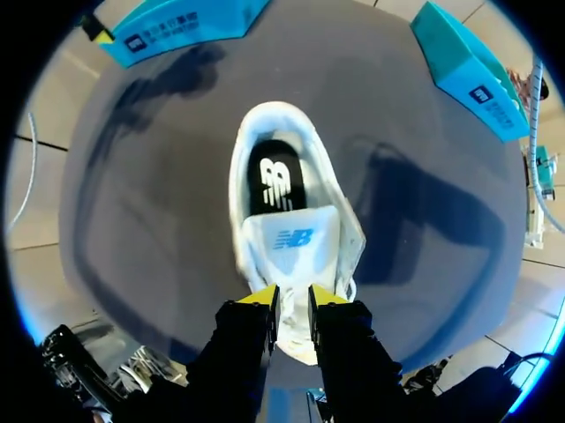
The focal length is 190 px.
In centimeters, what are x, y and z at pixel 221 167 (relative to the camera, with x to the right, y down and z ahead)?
(-9.7, -6.4, 22.4)

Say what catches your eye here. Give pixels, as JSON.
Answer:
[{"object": "pale tongue", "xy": [291, 239]}]

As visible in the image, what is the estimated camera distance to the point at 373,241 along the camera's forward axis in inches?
9.29

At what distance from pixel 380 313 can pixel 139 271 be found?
397 millimetres

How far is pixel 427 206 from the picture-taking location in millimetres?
240

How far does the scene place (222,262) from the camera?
22.6 centimetres

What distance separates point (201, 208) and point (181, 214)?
3.4cm

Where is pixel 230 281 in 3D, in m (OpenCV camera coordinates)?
(-0.086, 0.087, 0.227)

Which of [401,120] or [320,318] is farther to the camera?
[401,120]

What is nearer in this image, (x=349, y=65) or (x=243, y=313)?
(x=243, y=313)

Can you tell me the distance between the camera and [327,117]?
0.752 ft

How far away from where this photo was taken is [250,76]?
0.728 feet

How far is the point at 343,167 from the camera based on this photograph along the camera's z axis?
23.2cm

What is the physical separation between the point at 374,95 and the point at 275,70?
0.161m

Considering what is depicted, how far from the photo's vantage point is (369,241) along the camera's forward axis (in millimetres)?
236

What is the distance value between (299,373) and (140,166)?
17.19 inches

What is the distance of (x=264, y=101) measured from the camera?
22.4 cm

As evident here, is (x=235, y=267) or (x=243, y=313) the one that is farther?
(x=235, y=267)
